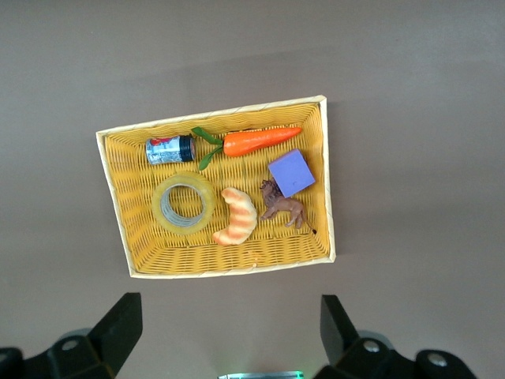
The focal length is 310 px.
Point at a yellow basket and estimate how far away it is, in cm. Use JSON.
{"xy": [158, 254], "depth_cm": 62.0}
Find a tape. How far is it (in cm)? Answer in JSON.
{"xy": [177, 224], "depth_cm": 57.1}
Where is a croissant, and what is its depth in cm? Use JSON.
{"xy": [237, 232], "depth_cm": 57.7}
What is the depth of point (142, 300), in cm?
65.9
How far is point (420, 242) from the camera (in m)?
0.603
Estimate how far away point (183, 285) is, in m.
0.647
